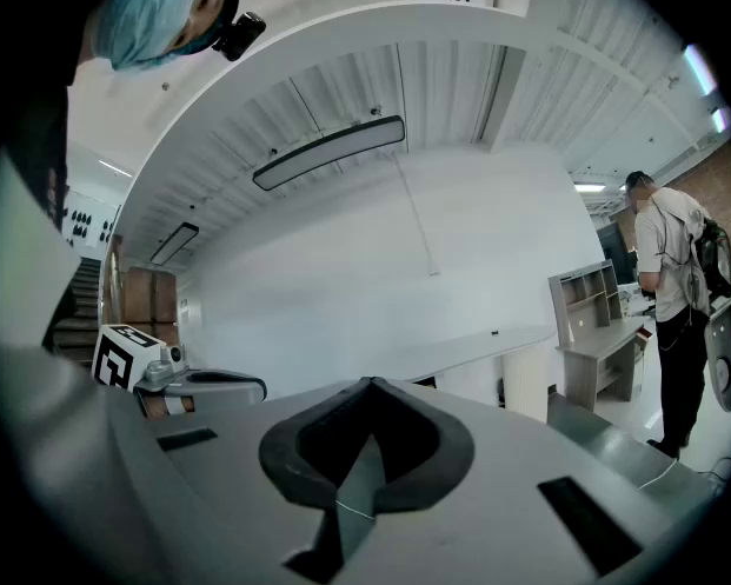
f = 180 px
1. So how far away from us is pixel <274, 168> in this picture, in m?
1.07 m.
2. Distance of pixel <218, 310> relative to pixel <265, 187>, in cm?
165 cm.
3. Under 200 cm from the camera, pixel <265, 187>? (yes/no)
Yes.
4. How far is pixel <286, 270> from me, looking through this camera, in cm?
169 cm.
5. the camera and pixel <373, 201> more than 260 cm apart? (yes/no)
No.
